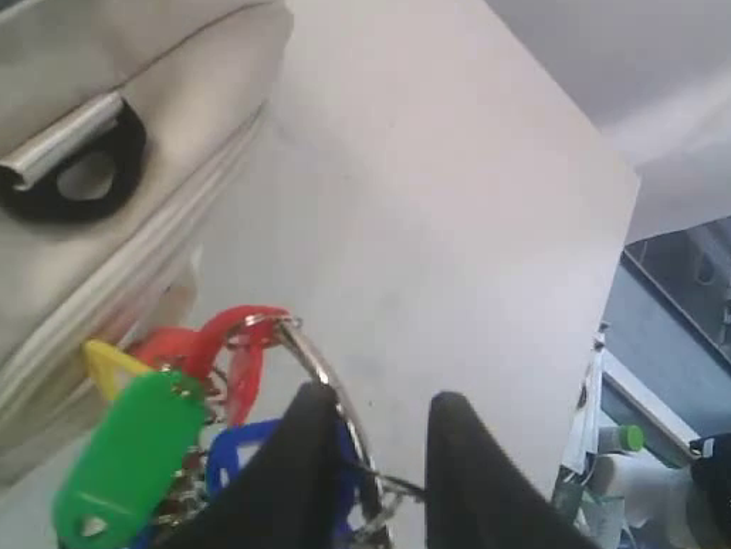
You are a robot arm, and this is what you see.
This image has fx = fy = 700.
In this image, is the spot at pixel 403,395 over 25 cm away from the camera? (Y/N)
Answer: Y
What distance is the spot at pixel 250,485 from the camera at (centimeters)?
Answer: 8.5 cm
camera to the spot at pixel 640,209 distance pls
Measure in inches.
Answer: 32.5 in
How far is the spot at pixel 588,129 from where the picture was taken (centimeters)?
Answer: 67.4 cm
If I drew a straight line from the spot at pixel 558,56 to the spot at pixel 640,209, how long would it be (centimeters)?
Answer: 23.2 cm
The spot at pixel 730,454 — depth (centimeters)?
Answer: 127.9 cm
